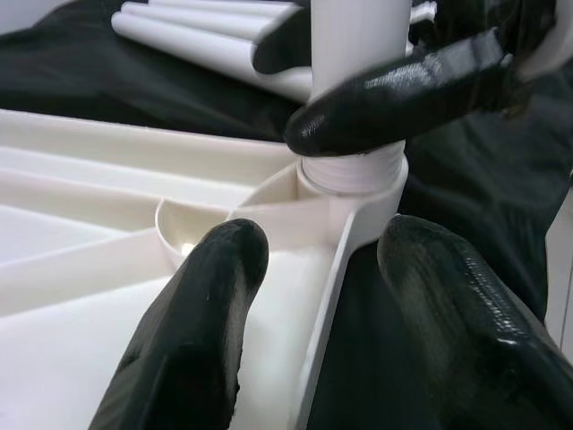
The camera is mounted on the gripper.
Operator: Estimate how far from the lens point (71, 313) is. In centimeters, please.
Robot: ~17.2 cm.
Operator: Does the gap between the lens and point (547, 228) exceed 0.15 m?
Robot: Yes.
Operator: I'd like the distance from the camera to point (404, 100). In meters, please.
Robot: ~0.112 m.
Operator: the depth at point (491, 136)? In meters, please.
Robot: ~0.267 m.
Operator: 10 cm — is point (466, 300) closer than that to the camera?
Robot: Yes.
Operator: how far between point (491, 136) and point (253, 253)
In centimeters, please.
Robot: ~24.7 cm.
